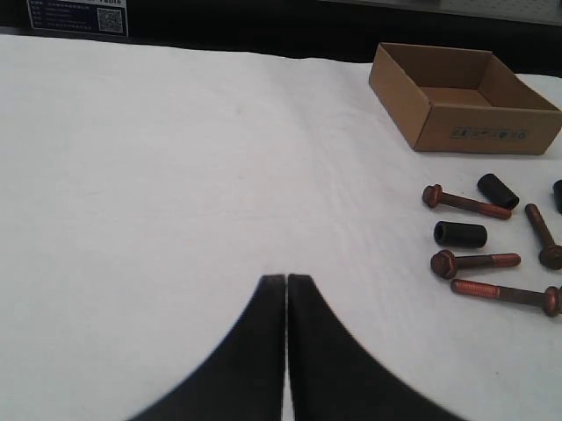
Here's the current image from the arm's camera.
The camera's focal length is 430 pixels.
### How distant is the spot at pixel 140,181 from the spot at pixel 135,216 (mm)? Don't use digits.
thirty-nine millimetres

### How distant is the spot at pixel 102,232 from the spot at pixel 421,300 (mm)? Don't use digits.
two hundred twenty-eight millimetres

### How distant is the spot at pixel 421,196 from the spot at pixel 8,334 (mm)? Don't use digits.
three hundred sixteen millimetres

